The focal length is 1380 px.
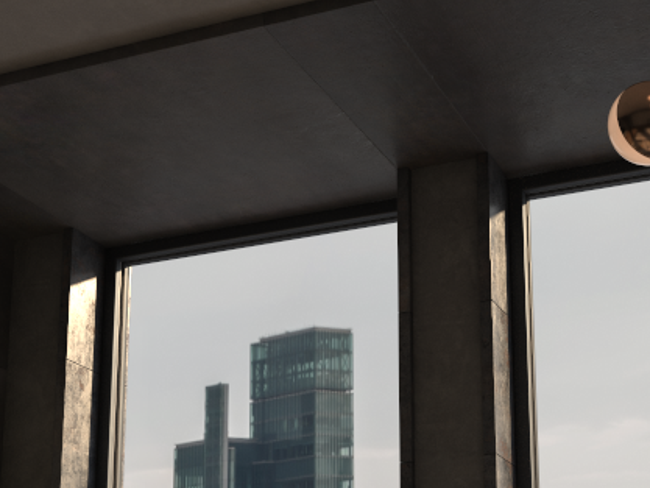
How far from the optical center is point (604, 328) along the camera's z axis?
208 inches

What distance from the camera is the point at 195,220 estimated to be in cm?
609

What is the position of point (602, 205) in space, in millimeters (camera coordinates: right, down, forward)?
(1097, -151, 5479)

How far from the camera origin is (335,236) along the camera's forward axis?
594 cm

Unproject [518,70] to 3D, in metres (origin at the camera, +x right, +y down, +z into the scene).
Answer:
(0.67, -0.59, 4.85)

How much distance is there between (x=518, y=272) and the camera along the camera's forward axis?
5.48 metres

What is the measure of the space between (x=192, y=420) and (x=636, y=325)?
1.95 meters

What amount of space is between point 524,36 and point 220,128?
4.10ft

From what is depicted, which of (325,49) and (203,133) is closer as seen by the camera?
(325,49)

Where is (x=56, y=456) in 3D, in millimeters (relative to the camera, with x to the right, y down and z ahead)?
(-1133, 894, 5796)

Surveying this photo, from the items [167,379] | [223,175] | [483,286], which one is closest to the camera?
[483,286]

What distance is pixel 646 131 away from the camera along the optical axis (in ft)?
10.3

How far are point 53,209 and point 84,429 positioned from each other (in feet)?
3.11

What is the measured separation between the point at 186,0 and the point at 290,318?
1.75 metres

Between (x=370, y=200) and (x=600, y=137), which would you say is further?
(x=370, y=200)

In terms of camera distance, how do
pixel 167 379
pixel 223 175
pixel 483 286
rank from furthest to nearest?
pixel 167 379, pixel 223 175, pixel 483 286

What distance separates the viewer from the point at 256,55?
4.77m

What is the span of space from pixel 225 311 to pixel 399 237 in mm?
988

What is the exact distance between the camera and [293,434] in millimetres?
5702

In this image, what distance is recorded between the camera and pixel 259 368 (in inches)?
231

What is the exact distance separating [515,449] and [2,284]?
7.99 feet

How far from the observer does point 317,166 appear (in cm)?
557

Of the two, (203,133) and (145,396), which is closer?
(203,133)
